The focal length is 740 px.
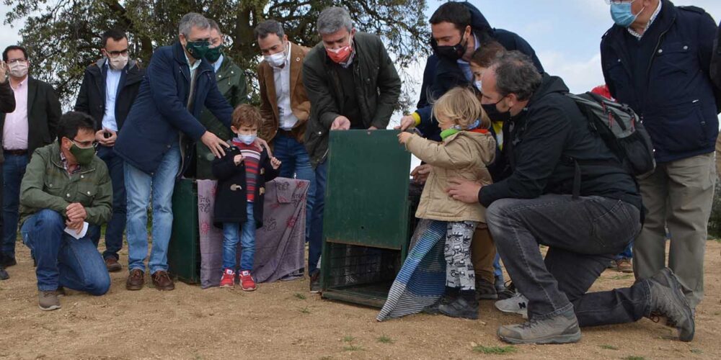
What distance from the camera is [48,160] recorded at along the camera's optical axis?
16.5 feet

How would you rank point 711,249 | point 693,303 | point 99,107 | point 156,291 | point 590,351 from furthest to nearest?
point 711,249 → point 99,107 → point 156,291 → point 693,303 → point 590,351

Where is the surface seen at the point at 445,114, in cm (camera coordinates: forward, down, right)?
(432, -38, 49)

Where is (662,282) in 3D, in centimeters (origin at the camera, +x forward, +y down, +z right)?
(401, 55, 163)

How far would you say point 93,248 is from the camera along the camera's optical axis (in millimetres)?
5141

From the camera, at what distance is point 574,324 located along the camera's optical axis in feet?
12.6

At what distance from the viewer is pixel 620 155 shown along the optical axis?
3990mm

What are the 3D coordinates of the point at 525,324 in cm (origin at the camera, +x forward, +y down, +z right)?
(389, 76, 86)

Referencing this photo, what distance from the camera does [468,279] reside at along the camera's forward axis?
170 inches

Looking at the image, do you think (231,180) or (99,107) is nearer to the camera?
(231,180)

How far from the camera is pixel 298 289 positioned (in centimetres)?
536

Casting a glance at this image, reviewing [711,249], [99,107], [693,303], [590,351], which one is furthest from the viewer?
[711,249]

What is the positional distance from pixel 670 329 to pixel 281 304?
7.62 ft

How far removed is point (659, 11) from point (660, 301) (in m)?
1.67

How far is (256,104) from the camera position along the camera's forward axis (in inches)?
474

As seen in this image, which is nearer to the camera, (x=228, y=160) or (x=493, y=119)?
(x=493, y=119)

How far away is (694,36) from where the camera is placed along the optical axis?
13.8 ft

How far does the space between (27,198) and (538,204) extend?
3.23m

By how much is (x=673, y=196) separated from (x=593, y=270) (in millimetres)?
710

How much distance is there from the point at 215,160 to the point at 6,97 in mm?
1775

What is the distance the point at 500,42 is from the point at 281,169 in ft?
6.66

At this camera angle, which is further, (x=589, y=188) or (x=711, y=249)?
(x=711, y=249)

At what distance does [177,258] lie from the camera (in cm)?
556
